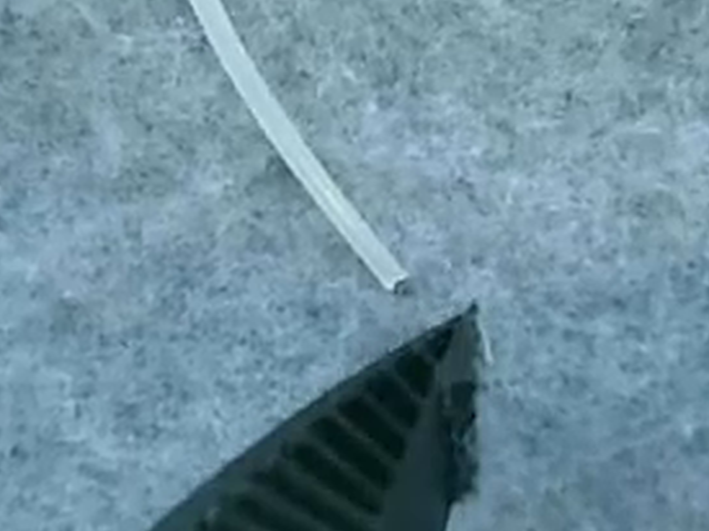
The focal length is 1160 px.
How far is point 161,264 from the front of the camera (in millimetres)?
145

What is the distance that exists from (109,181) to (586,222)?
0.191 feet

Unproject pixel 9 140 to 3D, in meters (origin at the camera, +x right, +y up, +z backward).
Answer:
(-0.042, 0.016, -0.150)

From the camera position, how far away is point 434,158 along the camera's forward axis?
13.6 cm

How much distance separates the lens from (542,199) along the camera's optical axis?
5.22 inches

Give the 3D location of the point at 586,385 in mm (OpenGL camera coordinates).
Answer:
(26, -14, -132)

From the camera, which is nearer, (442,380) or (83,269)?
(442,380)

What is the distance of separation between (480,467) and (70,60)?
0.07 m

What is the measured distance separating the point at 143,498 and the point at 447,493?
0.134 feet

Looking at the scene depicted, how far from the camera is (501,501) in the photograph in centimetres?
13.5

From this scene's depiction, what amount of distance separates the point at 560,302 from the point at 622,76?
0.03 metres

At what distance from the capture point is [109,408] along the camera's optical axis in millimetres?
148

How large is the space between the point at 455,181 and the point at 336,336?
23 mm

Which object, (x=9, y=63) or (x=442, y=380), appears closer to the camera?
(x=442, y=380)

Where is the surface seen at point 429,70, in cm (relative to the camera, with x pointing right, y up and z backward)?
(0.9, 2.3, -13.6)

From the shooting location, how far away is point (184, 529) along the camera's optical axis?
10.1 centimetres

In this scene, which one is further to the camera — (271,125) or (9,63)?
(9,63)

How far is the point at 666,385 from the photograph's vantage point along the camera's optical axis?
0.13 metres

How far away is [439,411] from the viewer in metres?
0.12

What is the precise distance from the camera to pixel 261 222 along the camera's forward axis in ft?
0.47
